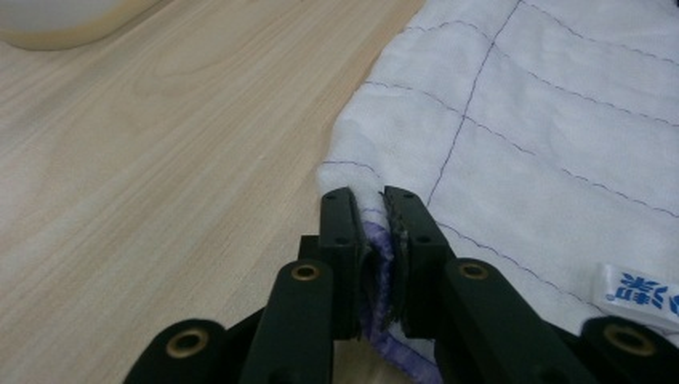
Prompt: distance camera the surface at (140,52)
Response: 16.3 centimeters.

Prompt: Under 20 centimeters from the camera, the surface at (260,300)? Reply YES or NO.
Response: YES

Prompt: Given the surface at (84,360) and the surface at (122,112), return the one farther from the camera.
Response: The surface at (122,112), it's more distant.

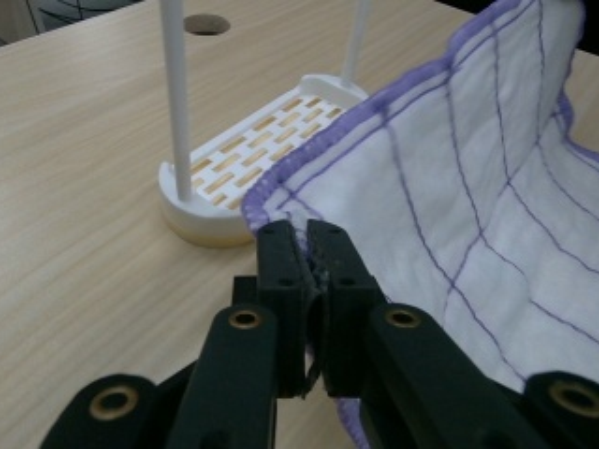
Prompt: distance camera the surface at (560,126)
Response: 28.7 centimeters.

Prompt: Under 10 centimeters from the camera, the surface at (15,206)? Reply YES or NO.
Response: NO

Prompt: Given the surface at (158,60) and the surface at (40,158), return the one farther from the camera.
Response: The surface at (158,60), it's more distant.

